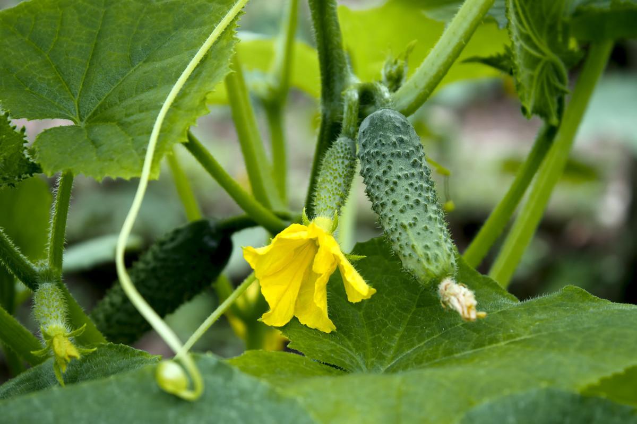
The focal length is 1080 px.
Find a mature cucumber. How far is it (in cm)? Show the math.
Position in the image: (404, 195)
Edges: (373, 112), (436, 283)
Apparent span = sqrt((436 - 373)^2 + (283 - 112)^2) = 182 px
Physical span ≈ 7.1 cm
Depth = focal length * physical span / apparent span = 1080 * 7.1 / 182 = 42.1 cm
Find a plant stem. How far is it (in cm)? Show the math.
Position in the image: (550, 166)
Edges: (500, 283), (605, 41)
Apparent span = sqrt((605 - 500)^2 + (283 - 41)^2) = 264 px
Physical span ≈ 13.7 cm
Depth = focal length * physical span / apparent span = 1080 * 13.7 / 264 = 56.0 cm
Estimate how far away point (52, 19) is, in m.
0.45
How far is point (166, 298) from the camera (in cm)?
53.4
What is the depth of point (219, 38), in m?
0.43
